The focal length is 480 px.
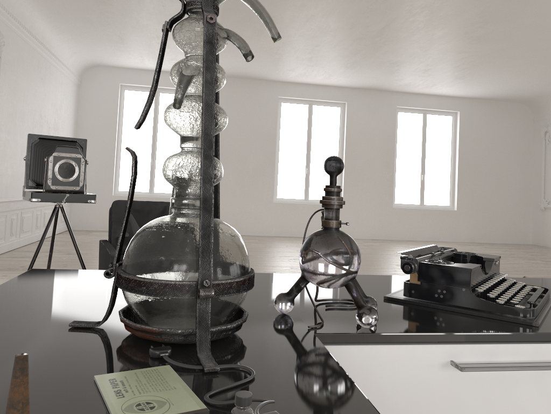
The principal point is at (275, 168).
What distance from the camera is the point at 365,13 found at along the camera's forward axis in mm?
7089

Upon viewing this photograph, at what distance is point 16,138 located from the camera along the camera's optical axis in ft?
24.1

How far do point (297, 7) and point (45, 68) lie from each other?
4.74 metres

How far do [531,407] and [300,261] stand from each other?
19.6 inches

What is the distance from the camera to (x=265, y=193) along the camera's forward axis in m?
11.7

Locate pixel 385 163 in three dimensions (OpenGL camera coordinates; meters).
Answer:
(2.83, 0.14, -12.25)

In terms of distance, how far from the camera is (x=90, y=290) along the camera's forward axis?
41.3 inches

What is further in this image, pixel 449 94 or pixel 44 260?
pixel 449 94

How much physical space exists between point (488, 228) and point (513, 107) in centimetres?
337

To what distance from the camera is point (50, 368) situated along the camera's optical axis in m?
0.60

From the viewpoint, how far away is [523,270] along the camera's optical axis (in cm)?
788

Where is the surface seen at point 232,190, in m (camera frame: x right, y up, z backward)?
(-1.05, -0.53, -11.55)

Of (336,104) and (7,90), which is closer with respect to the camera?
(7,90)

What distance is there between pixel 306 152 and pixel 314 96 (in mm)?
1422

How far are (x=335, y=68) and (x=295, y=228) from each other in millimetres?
4034

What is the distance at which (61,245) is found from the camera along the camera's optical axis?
824 centimetres

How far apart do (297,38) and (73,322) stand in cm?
806

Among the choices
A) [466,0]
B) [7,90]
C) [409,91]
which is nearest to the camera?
[466,0]

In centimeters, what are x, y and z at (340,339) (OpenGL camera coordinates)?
(11, -29, -82)

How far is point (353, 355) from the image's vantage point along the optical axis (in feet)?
2.69

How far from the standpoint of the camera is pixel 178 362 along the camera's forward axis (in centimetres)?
63

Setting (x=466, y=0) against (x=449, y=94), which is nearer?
(x=466, y=0)

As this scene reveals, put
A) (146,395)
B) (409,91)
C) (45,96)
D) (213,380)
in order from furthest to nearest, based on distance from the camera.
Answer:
(409,91), (45,96), (213,380), (146,395)
